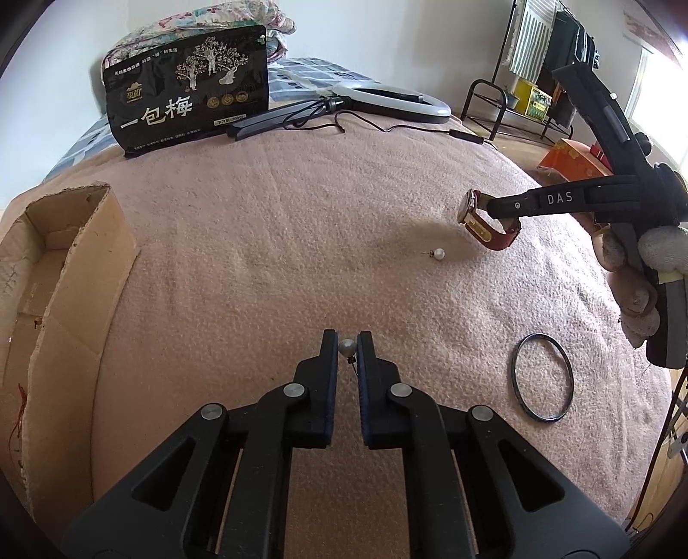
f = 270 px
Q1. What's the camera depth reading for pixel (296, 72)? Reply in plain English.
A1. The camera's distance to pixel (296, 72) comes out to 71.2 centimeters.

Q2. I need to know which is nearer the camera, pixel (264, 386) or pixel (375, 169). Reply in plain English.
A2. For pixel (264, 386) versus pixel (375, 169), closer to the camera is pixel (264, 386).

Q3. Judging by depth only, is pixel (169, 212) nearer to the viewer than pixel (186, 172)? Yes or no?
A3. Yes

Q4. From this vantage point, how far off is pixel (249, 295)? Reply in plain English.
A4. From the lens, pixel (249, 295) is about 15.7 centimeters away.

